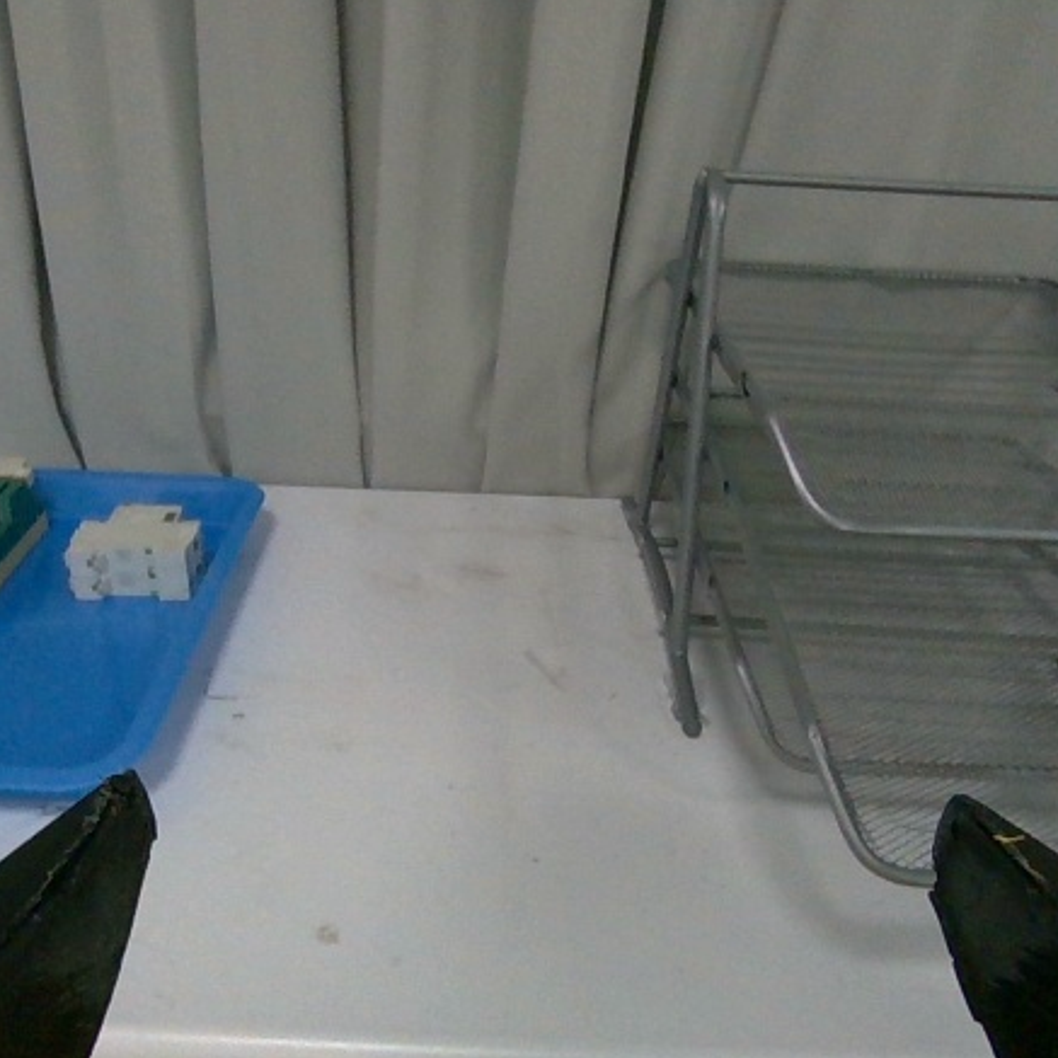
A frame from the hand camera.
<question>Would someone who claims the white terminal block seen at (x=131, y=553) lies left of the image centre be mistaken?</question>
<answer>no</answer>
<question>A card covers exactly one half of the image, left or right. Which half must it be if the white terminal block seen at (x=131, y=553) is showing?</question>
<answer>right</answer>
